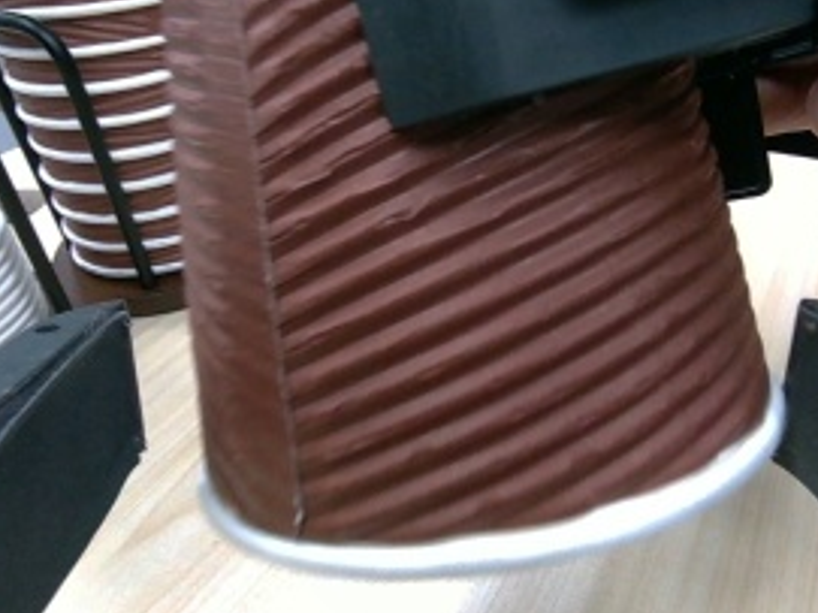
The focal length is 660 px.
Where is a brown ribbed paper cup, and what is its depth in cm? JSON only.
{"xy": [481, 369], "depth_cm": 6.0}
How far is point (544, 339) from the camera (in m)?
0.060
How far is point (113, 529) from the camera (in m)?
0.204
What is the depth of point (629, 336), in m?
0.061
